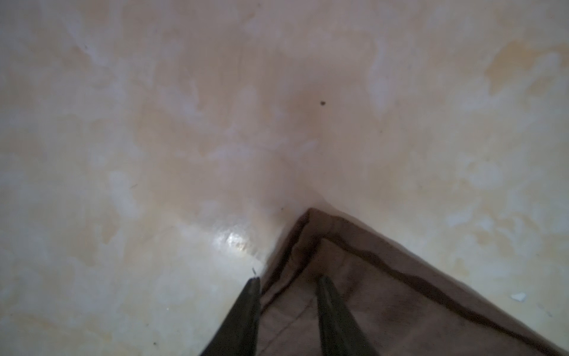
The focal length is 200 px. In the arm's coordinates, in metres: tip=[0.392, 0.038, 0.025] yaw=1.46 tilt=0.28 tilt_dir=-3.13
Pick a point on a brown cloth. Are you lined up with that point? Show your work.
Brown cloth: at (364, 263)
Going straight down, the gripper lands at: (288, 272)
Error right in the picture ≈ 0.040 m
Error up in the picture ≈ 0.005 m
Picture right, in the arm's axes = (cos(yaw), sin(yaw)) = (cos(1.46), sin(1.46)) = (0.111, 0.994)
Picture up, in the arm's axes = (-sin(yaw), cos(yaw)) = (-0.994, 0.111)
Move = error right × picture right + error up × picture up = 0.040 × (0.111, 0.994) + 0.005 × (-0.994, 0.111) = (-0.001, 0.040) m
New position = tip + move = (0.392, 0.038) + (-0.001, 0.040) = (0.391, 0.078) m
Distance to move = √((-0.001)² + 0.040²) = 0.040 m
Lined up (within 0.02 m)? 0.040 ≥ 0.02, so no
